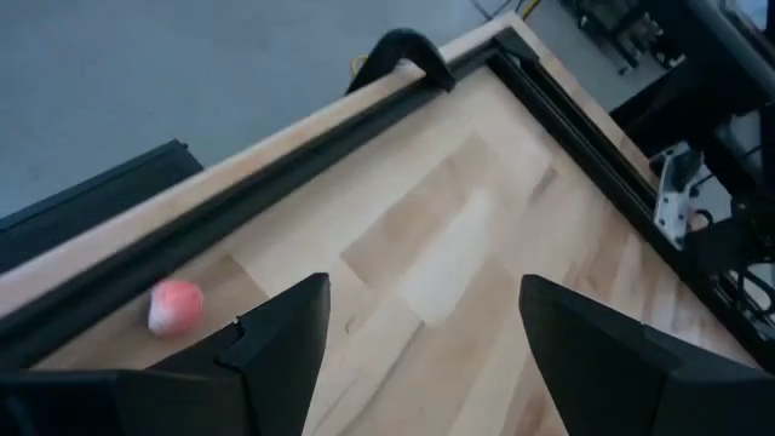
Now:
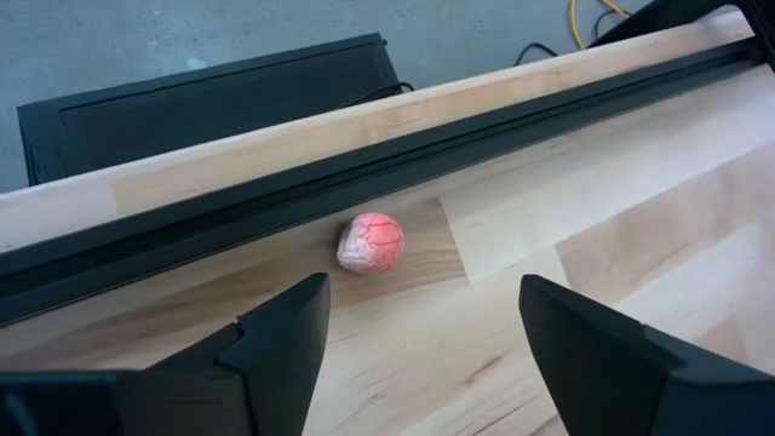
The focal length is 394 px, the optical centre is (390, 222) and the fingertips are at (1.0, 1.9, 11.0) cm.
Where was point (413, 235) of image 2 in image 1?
[215, 288]
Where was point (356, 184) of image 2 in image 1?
[145, 265]
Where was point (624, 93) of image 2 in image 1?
[348, 135]
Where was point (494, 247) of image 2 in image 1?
[289, 273]
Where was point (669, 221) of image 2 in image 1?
[420, 206]
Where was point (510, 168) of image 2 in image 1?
[282, 213]
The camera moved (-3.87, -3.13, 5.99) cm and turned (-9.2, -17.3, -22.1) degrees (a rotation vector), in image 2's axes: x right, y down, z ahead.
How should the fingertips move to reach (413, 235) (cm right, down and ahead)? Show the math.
Same point in image 1: (215, 288)
Lens distortion: small
With the camera's turn undone = (215, 288) rotated by (9.2, 17.3, 22.1) degrees = (343, 180)
Disparity in x = 343 − 413 = -70 px
Pixels from centre = 343 − 390 = -47 px
Depth = (focal length × move right − pixels from centre × move ahead) ÷ disparity = (394 × (-3.87) − (-47) × 5.99) ÷ (-70) = (-1524.78 − (-281.53)) ÷ (-70) = -1243.25 ÷ (-70) = 17.8 cm
Right of the camera = (x − centre x) × depth ÷ focal length = (413 − 390) × 17.8 ÷ 394 = 1.0 cm
Down from the camera = (y − centre y) × depth ÷ focal length = (235 − 222) × 17.8 ÷ 394 = 0.6 cm
Offset = (right, down, depth) − fingertips = (1.0, 0.6, 17.8) − (1.0, 1.9, 11.0) = (0.0, -1.3, 6.8) cm
Between the fingers? no
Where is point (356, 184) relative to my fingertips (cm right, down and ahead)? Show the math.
Same point in image 1: (145, 265)
Lens distortion: small
With the camera's turn undone = (145, 265) rotated by (9.2, 17.3, 22.1) degrees = (296, 138)
Disparity in x = 296 − 356 = -60 px
Pixels from centre = 296 − 390 = -94 px
Depth = (focal length × move right − pixels from centre × move ahead) ÷ disparity = (394 × (-3.87) − (-94) × 5.99) ÷ (-60) = (-1524.78 − (-563.06)) ÷ (-60) = -961.72 ÷ (-60) = 16.0 cm
Right of the camera = (x − centre x) × depth ÷ focal length = (356 − 390) × 16.0 ÷ 394 = -1.4 cm
Down from the camera = (y − centre y) × depth ÷ focal length = (184 − 222) × 16.0 ÷ 394 = -1.5 cm
Offset = (right, down, depth) − fingertips = (-1.4, -1.5, 16.0) − (1.0, 1.9, 11.0) = (-2.4, -3.4, 5.0) cm
Between the fingers? no
